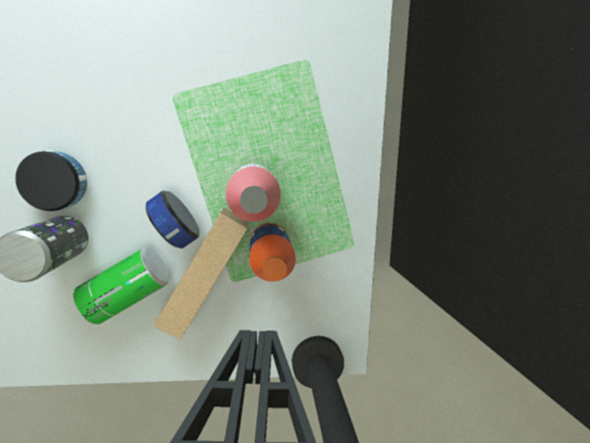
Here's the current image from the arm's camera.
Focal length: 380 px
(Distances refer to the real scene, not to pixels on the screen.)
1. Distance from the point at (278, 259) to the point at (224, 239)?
11.6cm
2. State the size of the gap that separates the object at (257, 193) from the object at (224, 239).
1.9cm
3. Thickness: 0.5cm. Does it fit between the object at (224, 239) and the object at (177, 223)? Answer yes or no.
yes
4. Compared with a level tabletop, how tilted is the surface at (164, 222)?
6°
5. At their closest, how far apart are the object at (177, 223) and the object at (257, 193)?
7.0cm
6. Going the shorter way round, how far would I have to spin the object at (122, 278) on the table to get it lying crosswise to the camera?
30°
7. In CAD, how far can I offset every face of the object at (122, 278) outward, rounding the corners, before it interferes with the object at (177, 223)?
4.4cm
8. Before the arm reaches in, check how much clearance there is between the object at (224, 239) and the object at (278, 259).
1.5cm
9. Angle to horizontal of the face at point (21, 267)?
0°
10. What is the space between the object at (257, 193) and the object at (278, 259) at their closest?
2.9cm
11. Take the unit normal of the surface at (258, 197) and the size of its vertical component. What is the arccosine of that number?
0°
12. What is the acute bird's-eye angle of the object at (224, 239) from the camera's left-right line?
58°
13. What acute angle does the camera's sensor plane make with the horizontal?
12°
